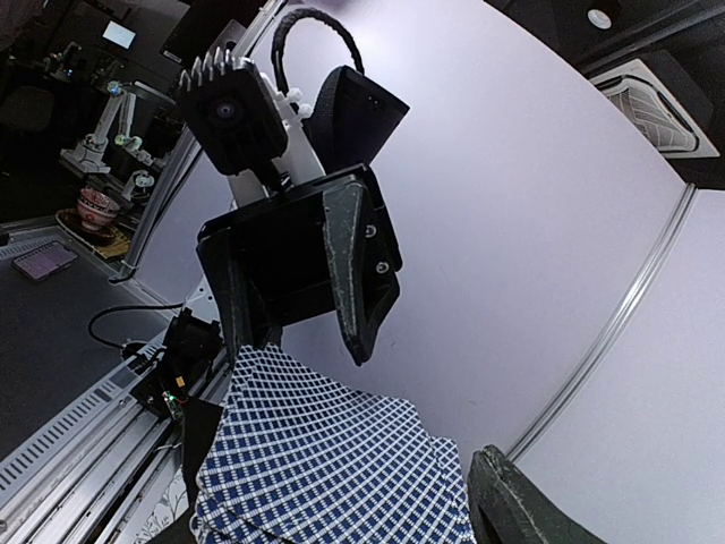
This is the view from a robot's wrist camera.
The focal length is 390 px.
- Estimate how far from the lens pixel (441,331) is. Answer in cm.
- about 80.5 centimetres
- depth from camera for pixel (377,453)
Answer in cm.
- about 10.1 centimetres
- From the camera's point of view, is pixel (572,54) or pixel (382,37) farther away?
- pixel (572,54)
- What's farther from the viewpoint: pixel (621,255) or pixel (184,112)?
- pixel (621,255)
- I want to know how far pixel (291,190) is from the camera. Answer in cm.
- about 19.4 centimetres
